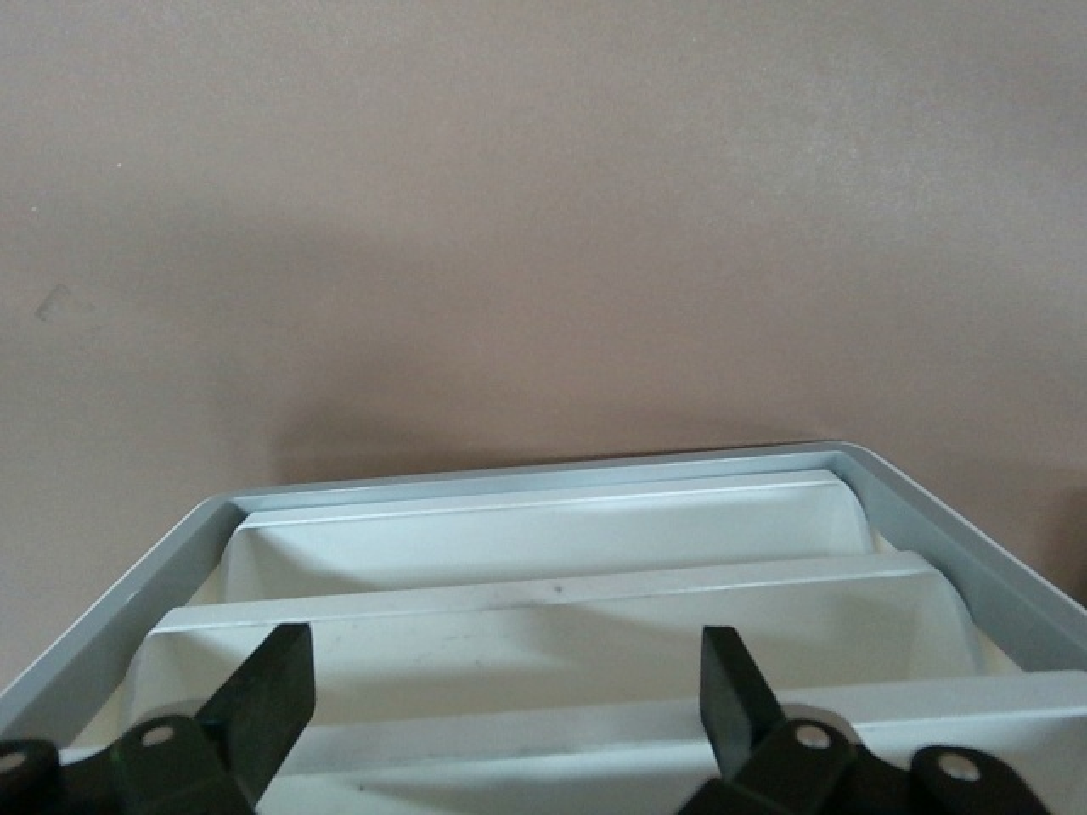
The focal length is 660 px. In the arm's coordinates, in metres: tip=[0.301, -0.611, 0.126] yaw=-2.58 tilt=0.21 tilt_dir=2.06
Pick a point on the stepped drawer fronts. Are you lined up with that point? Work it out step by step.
Stepped drawer fronts: pixel (544, 603)
Going straight down, the gripper lands at: (507, 663)
Gap right in the picture: about 0.008 m
Gap up in the picture: about -0.008 m (measured parallel to the ground, though from here the point appears above the landing spot)
Picture right, in the arm's axes = (cos(yaw), sin(yaw)) = (cos(-2.58), sin(-2.58)) = (-0.846, -0.533)
Picture up, in the arm's axes = (-sin(yaw), cos(yaw)) = (0.533, -0.846)
Move = gap right * picture right + gap up * picture up = 0.008 * (-0.846, -0.533) + (-0.008) * (0.533, -0.846) = (-0.011, 0.003) m
New position = tip + move = (0.301, -0.611) + (-0.011, 0.003) = (0.290, -0.608) m
Length of the move = sqrt((-0.011)^2 + 0.003^2) = 0.011 m
Lined up (within 0.02 m)? 0.011 < 0.02, so yes
